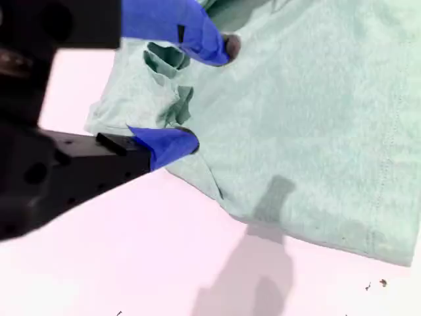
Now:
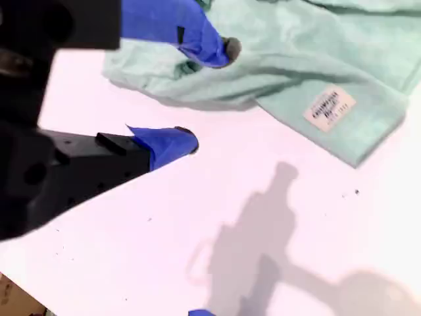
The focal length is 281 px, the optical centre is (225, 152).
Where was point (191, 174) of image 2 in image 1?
[182, 250]
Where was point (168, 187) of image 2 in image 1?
[152, 267]
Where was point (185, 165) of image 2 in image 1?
[176, 238]
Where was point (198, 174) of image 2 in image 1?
[190, 250]
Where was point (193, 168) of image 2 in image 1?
[185, 242]
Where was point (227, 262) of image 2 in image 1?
out of view
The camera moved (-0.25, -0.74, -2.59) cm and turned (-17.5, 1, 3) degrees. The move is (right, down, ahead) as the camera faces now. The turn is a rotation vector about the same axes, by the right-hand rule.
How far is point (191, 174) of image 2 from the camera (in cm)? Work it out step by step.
Same point in image 1: (182, 250)
Lens distortion: too large to triangulate
Estimated depth ~ 24.8 cm
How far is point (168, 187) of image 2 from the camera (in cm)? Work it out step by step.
Same point in image 1: (152, 267)
Lens distortion: too large to triangulate
Estimated depth ~ 26.4 cm
